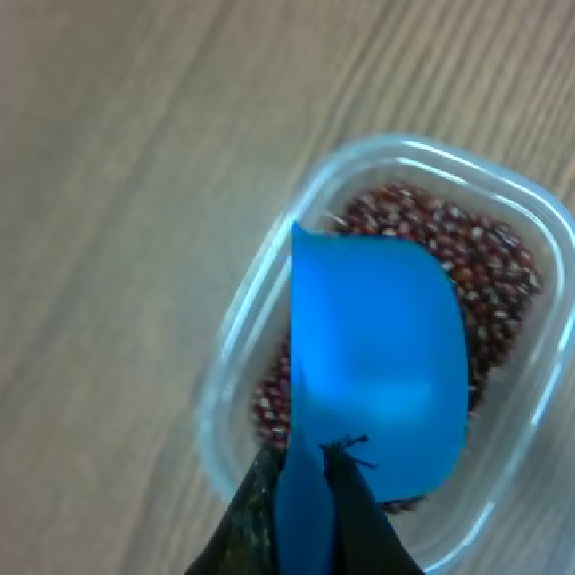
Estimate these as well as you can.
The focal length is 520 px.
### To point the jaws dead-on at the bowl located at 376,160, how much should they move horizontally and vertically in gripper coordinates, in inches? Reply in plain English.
Move 0.8 in to the right and 1.2 in up.

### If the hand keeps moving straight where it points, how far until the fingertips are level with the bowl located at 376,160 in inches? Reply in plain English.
5.2 in in the pointing direction.

